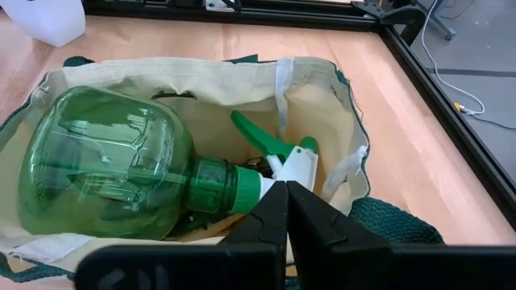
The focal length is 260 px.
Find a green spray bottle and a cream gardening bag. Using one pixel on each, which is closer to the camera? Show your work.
Green spray bottle: at (115, 174), depth ≈ 13.5 cm
Cream gardening bag: at (289, 93), depth ≈ 18.3 cm
Comparison: 13.5 < 18.3
Answer: green spray bottle
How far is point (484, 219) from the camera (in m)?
0.282
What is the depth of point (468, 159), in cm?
32.7
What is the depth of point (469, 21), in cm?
267.9
